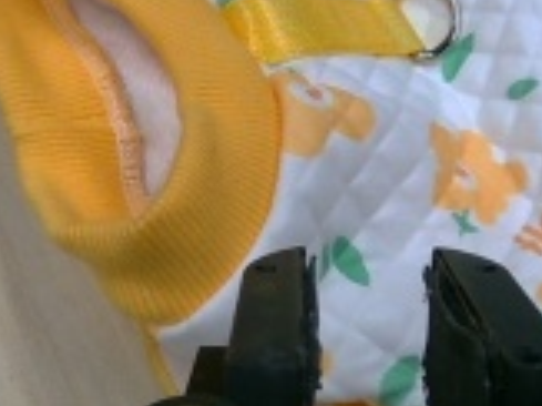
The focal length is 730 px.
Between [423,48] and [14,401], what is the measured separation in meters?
0.131

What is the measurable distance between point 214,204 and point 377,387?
46 mm

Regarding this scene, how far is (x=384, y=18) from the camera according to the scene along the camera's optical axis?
0.623 feet

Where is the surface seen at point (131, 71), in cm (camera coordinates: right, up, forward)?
(-3.0, 2.8, 16.1)

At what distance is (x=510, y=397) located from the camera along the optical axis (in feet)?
0.232

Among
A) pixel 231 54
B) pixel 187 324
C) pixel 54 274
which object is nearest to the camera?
pixel 187 324

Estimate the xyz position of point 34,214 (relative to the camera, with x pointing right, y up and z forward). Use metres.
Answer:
(-0.057, -0.003, 0.178)

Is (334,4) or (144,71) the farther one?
(334,4)

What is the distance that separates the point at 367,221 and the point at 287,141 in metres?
0.026

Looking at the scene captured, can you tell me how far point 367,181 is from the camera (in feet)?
0.513

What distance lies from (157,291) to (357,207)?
1.91 inches

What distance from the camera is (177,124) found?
0.151 meters

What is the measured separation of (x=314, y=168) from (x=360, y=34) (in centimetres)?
5.0

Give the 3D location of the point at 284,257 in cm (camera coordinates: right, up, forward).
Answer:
(0.2, -0.7, 9.6)

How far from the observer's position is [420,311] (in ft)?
0.481

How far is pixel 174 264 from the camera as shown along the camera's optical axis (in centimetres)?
13.1

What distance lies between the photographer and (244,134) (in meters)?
0.142

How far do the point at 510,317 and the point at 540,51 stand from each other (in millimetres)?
129

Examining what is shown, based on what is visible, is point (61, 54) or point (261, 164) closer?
point (261, 164)

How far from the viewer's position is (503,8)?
195 millimetres

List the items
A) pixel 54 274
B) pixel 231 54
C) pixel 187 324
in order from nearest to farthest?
pixel 187 324 → pixel 231 54 → pixel 54 274

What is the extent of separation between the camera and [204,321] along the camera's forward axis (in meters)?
0.125

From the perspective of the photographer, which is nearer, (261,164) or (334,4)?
(261,164)
